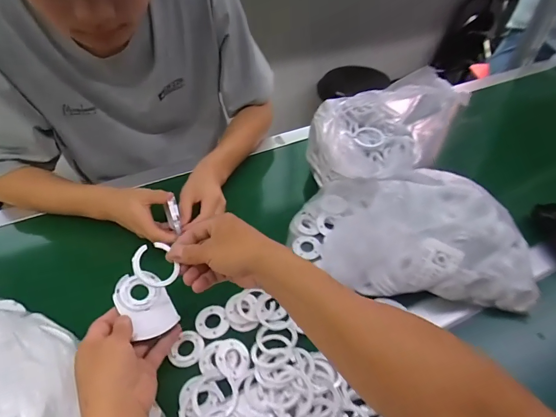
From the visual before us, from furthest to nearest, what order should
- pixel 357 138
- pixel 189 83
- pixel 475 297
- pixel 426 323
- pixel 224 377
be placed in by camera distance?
pixel 189 83 > pixel 357 138 > pixel 475 297 > pixel 224 377 > pixel 426 323

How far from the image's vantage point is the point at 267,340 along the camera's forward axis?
44.9 centimetres

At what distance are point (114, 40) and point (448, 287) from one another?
51.7 centimetres

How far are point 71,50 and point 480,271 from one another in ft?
2.135

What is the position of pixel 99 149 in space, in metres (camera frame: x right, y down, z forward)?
(-0.320, -0.106, 0.640)

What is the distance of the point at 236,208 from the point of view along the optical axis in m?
1.108

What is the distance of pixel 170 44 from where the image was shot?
57.2 centimetres

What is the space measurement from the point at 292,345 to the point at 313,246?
0.544 feet

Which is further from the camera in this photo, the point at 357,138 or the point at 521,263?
the point at 357,138

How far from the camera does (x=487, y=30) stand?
7.114 ft

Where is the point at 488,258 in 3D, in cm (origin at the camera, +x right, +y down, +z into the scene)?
(26.6, 6.4, 45.2)

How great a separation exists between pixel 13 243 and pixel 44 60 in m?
1.376

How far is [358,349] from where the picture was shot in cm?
28.7

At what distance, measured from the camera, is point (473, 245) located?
45.4 cm

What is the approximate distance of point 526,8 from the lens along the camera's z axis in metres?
1.218

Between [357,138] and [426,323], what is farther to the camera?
[357,138]

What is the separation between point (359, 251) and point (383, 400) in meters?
0.239

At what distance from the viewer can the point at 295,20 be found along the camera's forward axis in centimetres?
202.6

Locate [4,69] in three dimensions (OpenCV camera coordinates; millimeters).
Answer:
(-387, -196, 504)

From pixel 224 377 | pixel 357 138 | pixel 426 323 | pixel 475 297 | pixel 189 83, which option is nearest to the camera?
pixel 426 323

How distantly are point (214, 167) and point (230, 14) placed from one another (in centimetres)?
25.8

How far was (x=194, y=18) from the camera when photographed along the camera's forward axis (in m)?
0.570
